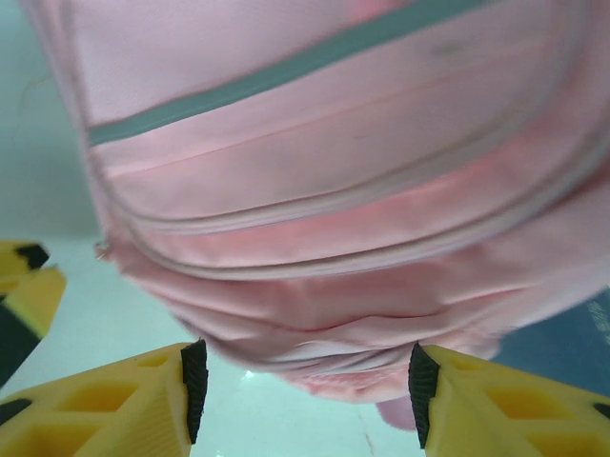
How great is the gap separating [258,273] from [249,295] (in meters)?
0.01

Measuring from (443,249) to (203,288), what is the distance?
0.384 ft

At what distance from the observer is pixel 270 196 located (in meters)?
0.17

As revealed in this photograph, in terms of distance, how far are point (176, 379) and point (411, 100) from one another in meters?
0.13

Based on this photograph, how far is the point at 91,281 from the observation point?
1.082 ft

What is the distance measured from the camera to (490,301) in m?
0.15

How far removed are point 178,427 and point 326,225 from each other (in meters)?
0.11

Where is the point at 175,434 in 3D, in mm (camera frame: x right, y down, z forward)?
(-26, 41, 75)

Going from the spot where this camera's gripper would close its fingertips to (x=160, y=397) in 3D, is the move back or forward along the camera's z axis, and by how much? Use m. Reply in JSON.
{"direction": "back", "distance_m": 0.026}

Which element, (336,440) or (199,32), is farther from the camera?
(336,440)

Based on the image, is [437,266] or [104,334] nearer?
[437,266]

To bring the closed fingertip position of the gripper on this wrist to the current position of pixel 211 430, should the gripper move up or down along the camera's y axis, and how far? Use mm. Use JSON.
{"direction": "down", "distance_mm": 130}

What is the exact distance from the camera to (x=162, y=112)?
182 millimetres

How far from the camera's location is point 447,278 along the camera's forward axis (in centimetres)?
15.8

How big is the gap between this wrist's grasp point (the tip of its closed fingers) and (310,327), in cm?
8.2

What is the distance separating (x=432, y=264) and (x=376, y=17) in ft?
0.33

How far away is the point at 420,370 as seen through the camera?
87 mm

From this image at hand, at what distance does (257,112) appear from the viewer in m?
0.17

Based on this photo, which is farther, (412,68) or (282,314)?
(282,314)

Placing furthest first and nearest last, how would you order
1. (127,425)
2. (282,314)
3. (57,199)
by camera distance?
1. (57,199)
2. (282,314)
3. (127,425)

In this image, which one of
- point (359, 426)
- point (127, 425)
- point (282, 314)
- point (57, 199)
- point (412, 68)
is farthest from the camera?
point (57, 199)

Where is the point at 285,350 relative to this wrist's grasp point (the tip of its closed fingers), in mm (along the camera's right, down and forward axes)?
(-10, 23, 80)

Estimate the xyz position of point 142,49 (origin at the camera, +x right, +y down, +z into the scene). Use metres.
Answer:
(-0.078, -0.087, 0.180)

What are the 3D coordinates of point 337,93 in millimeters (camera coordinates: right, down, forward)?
(14, -55, 153)

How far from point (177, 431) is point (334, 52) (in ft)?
0.46

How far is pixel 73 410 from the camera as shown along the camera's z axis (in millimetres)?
63

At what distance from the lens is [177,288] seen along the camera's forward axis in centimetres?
19.4
